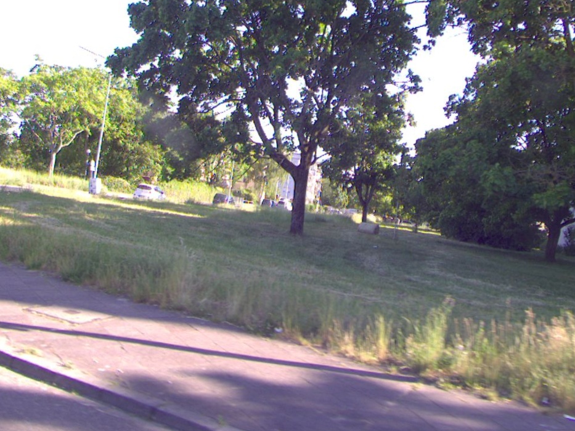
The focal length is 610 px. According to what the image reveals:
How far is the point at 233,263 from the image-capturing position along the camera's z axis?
11.8 metres

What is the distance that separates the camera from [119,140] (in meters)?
67.7

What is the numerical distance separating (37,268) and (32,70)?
215 ft

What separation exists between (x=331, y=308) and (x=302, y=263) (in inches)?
309

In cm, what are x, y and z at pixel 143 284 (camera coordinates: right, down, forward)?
(-178, 82, 756)

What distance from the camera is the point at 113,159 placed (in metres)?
67.4

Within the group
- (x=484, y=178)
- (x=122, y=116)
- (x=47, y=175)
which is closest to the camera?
(x=484, y=178)

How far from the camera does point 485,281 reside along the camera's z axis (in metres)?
17.6

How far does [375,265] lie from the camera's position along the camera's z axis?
1770cm

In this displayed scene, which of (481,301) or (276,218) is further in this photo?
(276,218)

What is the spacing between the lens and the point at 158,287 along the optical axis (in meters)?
7.49

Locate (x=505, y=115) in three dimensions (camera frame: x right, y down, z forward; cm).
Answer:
(663, -292, 1830)

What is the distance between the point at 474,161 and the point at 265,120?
1294 centimetres

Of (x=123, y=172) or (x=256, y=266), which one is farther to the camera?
(x=123, y=172)

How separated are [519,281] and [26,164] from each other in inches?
2364

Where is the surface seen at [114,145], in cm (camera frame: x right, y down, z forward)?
(-1928, -758, 6818)

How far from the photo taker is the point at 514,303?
515 inches

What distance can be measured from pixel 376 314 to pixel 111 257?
12.4 ft

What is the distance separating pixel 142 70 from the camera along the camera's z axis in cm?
2585

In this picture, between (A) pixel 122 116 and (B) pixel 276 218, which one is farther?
(A) pixel 122 116

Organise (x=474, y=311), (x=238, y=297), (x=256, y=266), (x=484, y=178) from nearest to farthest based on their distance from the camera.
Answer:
(x=238, y=297) → (x=474, y=311) → (x=256, y=266) → (x=484, y=178)

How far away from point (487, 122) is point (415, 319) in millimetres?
12735

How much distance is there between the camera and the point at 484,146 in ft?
60.1
